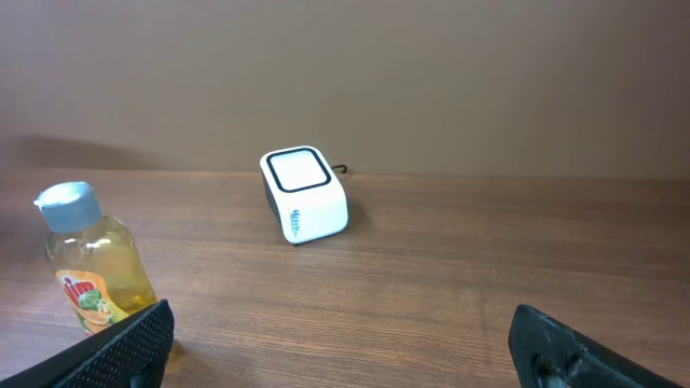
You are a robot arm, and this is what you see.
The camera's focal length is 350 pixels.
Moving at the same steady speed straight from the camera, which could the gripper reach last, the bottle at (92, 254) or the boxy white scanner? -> the boxy white scanner
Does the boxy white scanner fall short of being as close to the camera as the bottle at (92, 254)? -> yes
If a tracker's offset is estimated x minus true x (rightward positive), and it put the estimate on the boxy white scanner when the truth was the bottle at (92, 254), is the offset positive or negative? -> positive
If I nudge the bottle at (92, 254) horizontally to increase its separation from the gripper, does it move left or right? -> left
